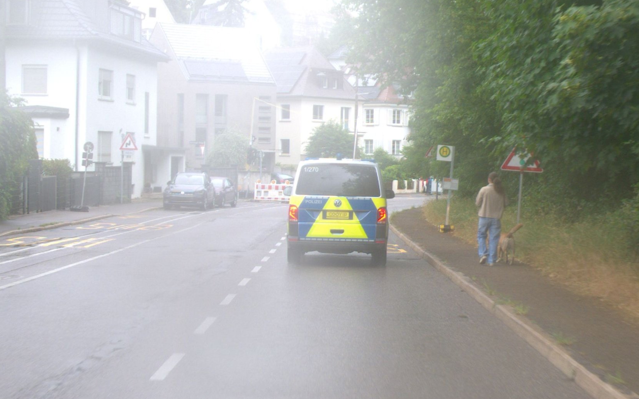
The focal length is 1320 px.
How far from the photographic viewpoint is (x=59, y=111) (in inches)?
2346

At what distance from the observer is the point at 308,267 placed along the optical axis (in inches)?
921

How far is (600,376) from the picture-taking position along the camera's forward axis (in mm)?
9886

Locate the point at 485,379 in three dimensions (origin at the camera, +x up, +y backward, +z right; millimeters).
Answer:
(-1408, -10371, 1298)

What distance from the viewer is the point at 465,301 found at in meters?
17.5

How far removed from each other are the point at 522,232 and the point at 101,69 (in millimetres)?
36312

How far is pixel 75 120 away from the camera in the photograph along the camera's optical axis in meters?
60.3

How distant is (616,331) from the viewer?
12918mm

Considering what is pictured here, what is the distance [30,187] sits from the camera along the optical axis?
43531 mm

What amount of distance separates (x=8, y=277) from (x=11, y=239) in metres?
11.0

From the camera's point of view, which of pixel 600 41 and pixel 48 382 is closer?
pixel 48 382

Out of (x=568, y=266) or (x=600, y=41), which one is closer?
(x=600, y=41)

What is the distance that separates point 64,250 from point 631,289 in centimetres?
1411

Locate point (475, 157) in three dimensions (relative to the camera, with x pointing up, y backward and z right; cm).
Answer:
(131, -4113, 484)

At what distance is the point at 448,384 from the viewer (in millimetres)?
10116

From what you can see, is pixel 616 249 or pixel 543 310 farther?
pixel 616 249

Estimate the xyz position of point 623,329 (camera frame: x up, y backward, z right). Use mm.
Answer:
(-1271, -12944, 2983)

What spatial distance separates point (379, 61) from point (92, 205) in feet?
56.9

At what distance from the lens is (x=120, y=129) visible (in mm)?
64044

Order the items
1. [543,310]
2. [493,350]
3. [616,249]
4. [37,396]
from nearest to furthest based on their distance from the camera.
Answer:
[37,396]
[493,350]
[543,310]
[616,249]

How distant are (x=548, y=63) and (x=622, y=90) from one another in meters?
2.95

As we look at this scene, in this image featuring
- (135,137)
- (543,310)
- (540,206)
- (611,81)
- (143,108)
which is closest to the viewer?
(611,81)

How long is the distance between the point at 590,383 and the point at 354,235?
44.3ft
